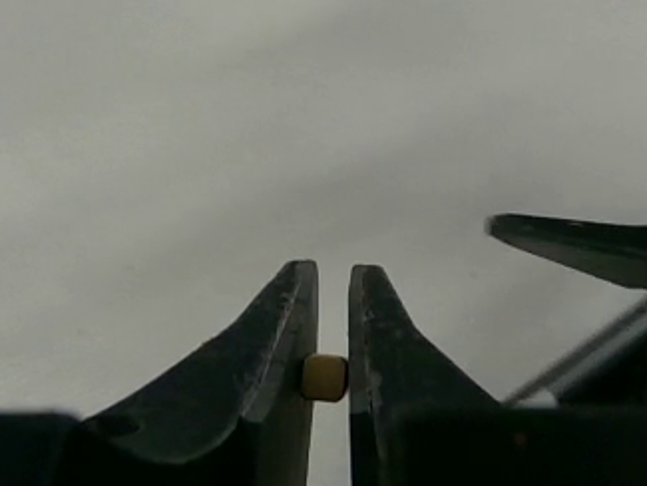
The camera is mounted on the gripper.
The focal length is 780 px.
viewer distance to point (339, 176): 47.3 cm
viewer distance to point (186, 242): 42.7 cm
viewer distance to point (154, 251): 41.8 cm
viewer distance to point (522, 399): 55.2 cm
